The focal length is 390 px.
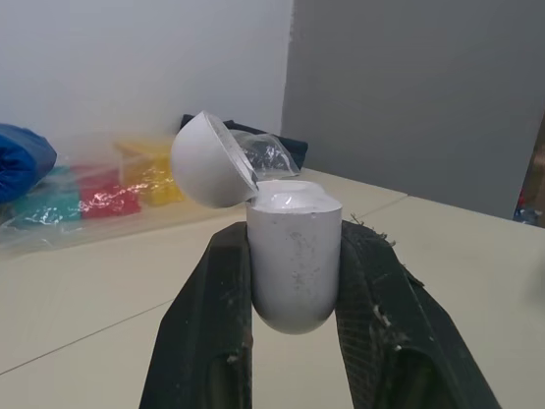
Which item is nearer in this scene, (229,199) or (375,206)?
(229,199)

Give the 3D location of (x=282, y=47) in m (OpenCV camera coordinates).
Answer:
(0.023, -0.377, 0.920)

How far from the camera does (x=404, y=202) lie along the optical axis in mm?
667

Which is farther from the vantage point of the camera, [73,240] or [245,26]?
[245,26]

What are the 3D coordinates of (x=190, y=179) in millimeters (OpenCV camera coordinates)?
(-17, -5, 79)

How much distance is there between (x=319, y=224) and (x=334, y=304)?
0.062ft

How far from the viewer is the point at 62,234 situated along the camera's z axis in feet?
1.283

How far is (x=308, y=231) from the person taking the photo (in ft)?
0.247

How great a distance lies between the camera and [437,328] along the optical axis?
0.207 feet

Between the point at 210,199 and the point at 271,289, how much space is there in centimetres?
2.3

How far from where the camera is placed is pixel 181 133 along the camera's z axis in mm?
81

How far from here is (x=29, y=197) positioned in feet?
1.356

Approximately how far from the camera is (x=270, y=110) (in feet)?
3.125

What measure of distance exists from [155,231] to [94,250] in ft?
0.260

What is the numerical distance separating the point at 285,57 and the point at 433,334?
957 millimetres

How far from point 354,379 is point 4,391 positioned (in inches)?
9.24

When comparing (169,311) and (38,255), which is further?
(38,255)

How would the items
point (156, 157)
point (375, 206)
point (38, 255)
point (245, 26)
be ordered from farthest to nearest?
point (245, 26) → point (375, 206) → point (156, 157) → point (38, 255)

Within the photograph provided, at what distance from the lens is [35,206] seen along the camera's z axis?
39.7cm

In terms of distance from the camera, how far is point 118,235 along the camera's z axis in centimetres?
43.4

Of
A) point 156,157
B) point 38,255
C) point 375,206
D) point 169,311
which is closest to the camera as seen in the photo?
point 169,311

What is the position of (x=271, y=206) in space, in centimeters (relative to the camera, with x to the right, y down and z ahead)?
(0.0, 0.0, 7.7)

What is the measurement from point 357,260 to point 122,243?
1.291 feet
